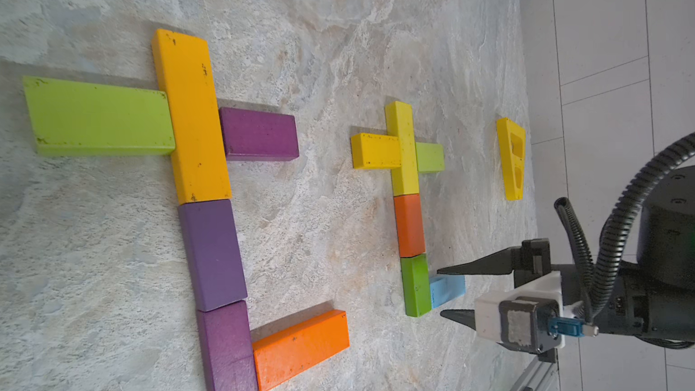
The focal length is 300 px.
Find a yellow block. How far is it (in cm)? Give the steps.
Location: (194, 118)
Opposite edges: (171, 117), (218, 110)
Size in pixels = √((218 − 171)² + (117 − 110)²) = 48 px
Actual size ≈ 2.7 cm
Distance from the camera = focal length × actual size ÷ size in pixels = 300 × 2.7 ÷ 48 = 16.9 cm
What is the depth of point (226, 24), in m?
0.20
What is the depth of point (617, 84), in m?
0.58
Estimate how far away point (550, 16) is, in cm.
62.8
